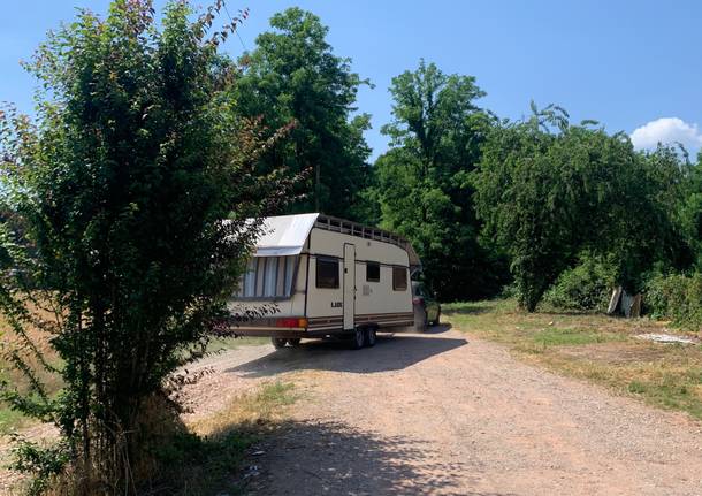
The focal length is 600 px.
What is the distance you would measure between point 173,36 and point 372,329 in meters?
10.4

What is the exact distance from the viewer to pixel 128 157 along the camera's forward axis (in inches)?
219

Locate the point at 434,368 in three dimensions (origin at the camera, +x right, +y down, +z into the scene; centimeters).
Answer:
(160, 232, 1153)

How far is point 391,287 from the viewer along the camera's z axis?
635 inches

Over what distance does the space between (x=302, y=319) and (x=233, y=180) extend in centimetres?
600

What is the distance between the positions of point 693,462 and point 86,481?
227 inches

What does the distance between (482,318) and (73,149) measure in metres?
21.1

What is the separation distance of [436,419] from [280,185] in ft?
11.6

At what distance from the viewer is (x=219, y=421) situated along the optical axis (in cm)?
790

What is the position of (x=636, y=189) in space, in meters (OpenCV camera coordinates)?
(11.56, -2.37, 24.31)

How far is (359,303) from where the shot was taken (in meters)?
14.4

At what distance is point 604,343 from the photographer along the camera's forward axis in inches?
609

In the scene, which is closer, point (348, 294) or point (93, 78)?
point (93, 78)

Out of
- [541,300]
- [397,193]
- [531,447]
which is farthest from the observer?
[397,193]

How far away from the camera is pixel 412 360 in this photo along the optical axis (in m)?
12.6

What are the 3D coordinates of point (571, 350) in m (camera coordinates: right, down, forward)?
(5.17, 2.40, 14.10)

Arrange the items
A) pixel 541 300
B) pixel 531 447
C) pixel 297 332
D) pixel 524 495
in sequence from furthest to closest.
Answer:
1. pixel 541 300
2. pixel 297 332
3. pixel 531 447
4. pixel 524 495

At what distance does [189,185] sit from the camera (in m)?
5.64

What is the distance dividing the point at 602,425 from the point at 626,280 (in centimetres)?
2086

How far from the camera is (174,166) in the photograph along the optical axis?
563 cm

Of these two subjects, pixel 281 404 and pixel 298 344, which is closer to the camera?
pixel 281 404

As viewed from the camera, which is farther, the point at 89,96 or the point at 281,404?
the point at 281,404

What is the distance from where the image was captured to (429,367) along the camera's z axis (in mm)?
11695
